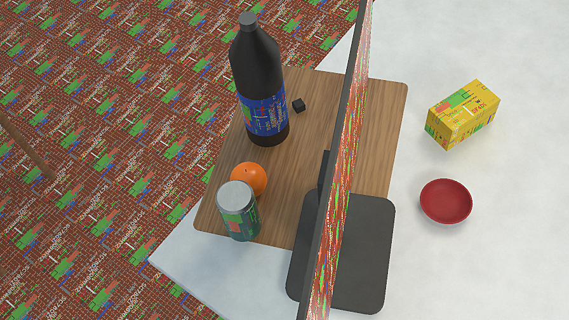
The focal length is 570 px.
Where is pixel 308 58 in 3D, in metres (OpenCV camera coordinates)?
(0.097, -0.414, 2.329)

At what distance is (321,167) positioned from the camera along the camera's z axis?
2.579 feet

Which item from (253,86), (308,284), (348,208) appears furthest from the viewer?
(348,208)

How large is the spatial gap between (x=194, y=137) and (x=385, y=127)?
116.0cm

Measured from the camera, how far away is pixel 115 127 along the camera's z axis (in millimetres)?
2228

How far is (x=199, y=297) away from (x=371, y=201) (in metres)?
0.354

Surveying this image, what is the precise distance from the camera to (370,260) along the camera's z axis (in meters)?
0.993

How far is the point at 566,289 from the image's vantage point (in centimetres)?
95.2

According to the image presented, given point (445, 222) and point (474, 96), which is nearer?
point (445, 222)

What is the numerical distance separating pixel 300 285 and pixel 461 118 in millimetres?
429

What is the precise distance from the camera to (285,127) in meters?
1.126

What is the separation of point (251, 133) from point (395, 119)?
0.292 m

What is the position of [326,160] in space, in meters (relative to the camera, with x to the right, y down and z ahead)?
(0.059, 0.001, 0.791)

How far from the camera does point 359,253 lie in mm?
1002

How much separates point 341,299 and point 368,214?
0.167 m

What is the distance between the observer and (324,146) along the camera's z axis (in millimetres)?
1135

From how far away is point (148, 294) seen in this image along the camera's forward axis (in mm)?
1859

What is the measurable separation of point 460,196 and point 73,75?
1.850m

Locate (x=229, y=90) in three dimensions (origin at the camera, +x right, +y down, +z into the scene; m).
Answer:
(-0.219, -0.277, 2.277)

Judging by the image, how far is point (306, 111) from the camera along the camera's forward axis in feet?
3.884

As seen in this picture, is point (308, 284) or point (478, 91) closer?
point (308, 284)

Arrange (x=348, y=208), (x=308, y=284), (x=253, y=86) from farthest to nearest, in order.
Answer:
1. (x=348, y=208)
2. (x=253, y=86)
3. (x=308, y=284)
